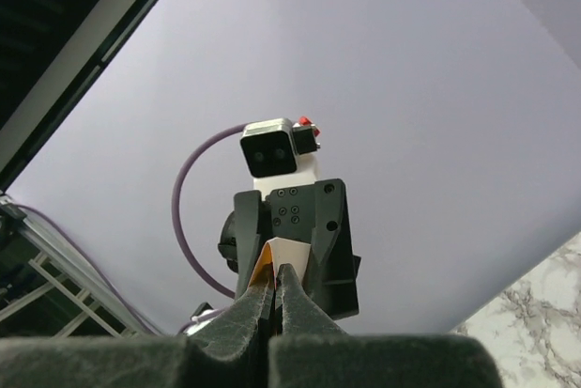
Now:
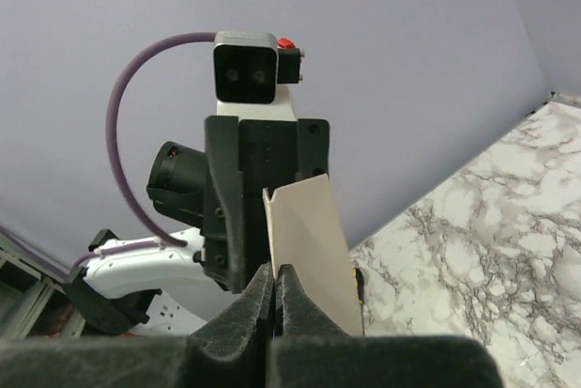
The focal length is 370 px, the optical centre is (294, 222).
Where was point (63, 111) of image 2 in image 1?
[184, 208]
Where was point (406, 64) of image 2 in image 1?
[483, 150]
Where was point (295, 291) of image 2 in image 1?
on the gripper
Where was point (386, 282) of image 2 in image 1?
hidden
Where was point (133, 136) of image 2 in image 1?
hidden
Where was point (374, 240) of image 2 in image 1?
[467, 326]
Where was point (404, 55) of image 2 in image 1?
[479, 143]
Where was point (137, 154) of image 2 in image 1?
hidden
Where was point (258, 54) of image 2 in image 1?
moved
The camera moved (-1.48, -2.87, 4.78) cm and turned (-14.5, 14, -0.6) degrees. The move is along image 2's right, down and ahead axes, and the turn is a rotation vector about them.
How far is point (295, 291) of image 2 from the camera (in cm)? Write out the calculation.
In image 1: it moves with the camera, so can't triangulate
Depth ~ 11.0 cm
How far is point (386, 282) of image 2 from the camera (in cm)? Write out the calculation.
In image 1: hidden, so can't triangulate
Depth ~ 73.3 cm
